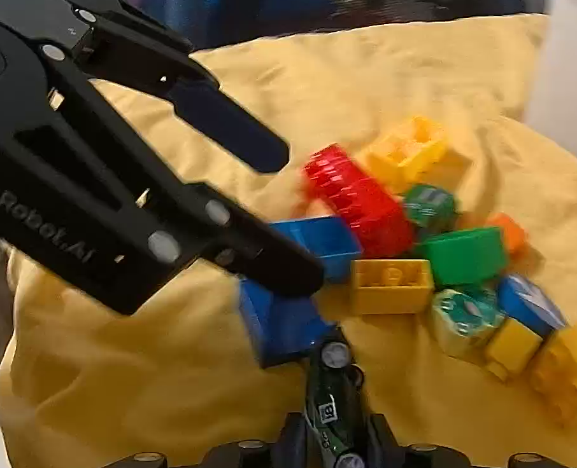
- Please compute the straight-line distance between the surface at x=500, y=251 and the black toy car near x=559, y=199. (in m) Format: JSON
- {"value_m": null}
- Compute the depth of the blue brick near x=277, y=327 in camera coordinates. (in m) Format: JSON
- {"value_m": 0.175}
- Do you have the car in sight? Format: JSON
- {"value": false}
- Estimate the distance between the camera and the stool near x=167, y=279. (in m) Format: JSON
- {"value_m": null}
